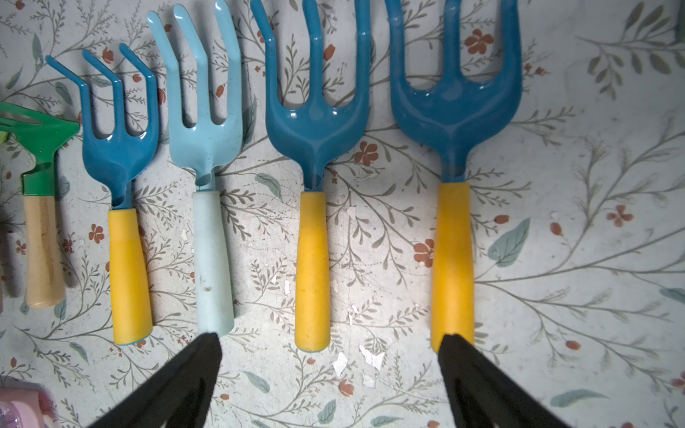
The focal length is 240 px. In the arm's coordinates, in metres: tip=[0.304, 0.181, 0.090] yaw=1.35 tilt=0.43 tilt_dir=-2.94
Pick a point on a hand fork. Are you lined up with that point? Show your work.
Hand fork: at (450, 116)
Where the gripper would land: (356, 275)
Offset right in the image ≈ 0.058 m
Offset up in the image ≈ 0.101 m
Image right, in the arm's axes = (cos(yaw), sin(yaw)) = (cos(1.35), sin(1.35)) = (0.219, 0.976)
Image up, in the arm's axes = (-sin(yaw), cos(yaw)) = (-0.976, 0.219)
Move = offset right · image right + offset up · image up = 0.058 · (0.219, 0.976) + 0.101 · (-0.976, 0.219) = (-0.086, 0.079) m
New position = tip + move = (0.304, 0.181) + (-0.086, 0.079) = (0.218, 0.260) m
Length of the move = √((-0.086)² + 0.079²) = 0.117 m
Lined up (within 0.02 m)? 0.117 ≥ 0.02, so no
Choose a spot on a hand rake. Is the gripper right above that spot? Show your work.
Hand rake: at (312, 132)
Where the gripper would land: (356, 275)
Offset right in the image ≈ -0.031 m
Offset up in the image ≈ 0.096 m
Image right, in the arm's axes = (cos(yaw), sin(yaw)) = (cos(1.35), sin(1.35)) = (0.219, 0.976)
Image up, in the arm's axes = (-sin(yaw), cos(yaw)) = (-0.976, 0.219)
Move = offset right · image right + offset up · image up = -0.031 · (0.219, 0.976) + 0.096 · (-0.976, 0.219) = (-0.100, -0.009) m
New position = tip + move = (0.304, 0.181) + (-0.100, -0.009) = (0.204, 0.172) m
Length of the move = √((-0.100)² + (-0.009)²) = 0.100 m
Lined up (within 0.02 m)? 0.100 ≥ 0.02, so no
